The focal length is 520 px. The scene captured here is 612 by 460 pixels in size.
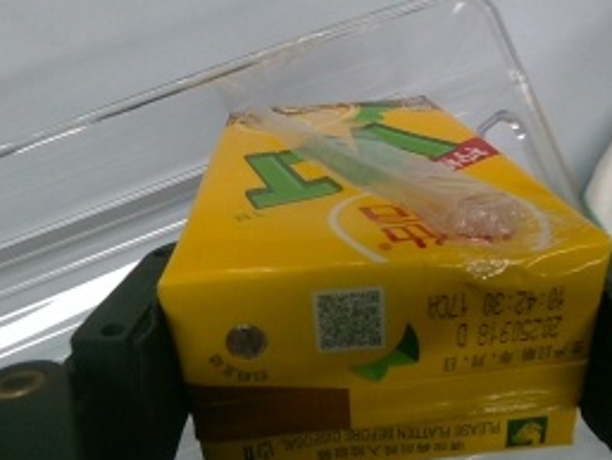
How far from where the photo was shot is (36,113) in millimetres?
216

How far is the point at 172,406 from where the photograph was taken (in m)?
0.077

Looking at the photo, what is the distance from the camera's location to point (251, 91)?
221 mm

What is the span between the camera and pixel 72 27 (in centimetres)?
22.1

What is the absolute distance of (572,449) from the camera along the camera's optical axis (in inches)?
8.37

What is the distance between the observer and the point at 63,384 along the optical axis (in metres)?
0.065

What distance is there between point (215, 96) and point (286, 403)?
167 millimetres

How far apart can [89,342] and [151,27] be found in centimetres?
18.8

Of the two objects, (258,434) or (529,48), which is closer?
(258,434)

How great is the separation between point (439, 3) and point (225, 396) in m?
0.209

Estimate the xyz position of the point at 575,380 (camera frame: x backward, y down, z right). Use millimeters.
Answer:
(-78, 23, 42)

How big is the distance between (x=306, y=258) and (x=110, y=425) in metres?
0.035

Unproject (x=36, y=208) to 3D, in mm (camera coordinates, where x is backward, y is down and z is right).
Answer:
(-212, -9, -108)

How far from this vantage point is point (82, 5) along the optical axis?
0.222 meters

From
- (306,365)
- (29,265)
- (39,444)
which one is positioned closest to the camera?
(39,444)

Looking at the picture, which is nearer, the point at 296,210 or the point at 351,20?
the point at 296,210

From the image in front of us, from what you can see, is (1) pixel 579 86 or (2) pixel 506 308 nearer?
(2) pixel 506 308

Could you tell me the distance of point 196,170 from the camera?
21.7 centimetres

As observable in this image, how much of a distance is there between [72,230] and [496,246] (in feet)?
0.609

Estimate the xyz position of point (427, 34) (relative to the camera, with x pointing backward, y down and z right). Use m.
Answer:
(-0.228, -0.086, 0.054)

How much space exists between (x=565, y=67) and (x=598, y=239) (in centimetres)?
18.9

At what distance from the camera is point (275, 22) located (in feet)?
0.739

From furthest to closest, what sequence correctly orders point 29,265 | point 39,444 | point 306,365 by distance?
1. point 29,265
2. point 306,365
3. point 39,444
